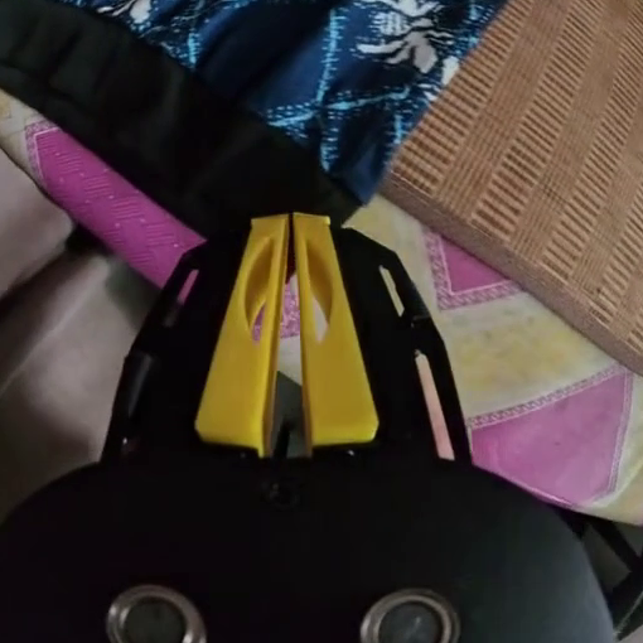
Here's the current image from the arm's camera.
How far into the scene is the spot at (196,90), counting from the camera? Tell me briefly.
The distance from the camera to the spot at (196,90) is 14 cm.
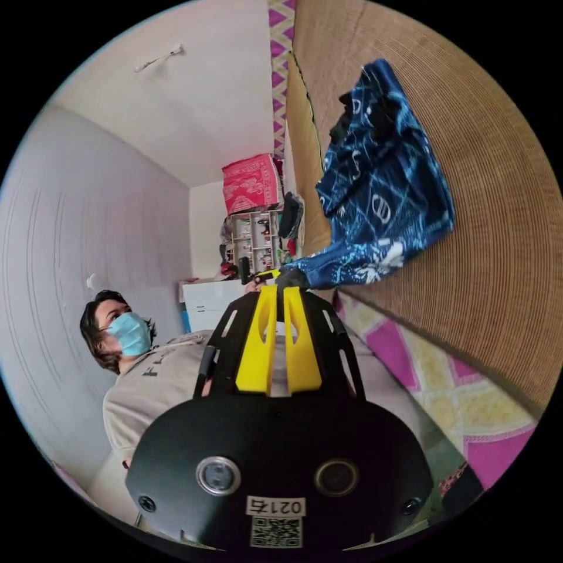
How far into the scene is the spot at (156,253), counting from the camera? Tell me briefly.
The distance from the camera to the spot at (156,253) is 192 cm.
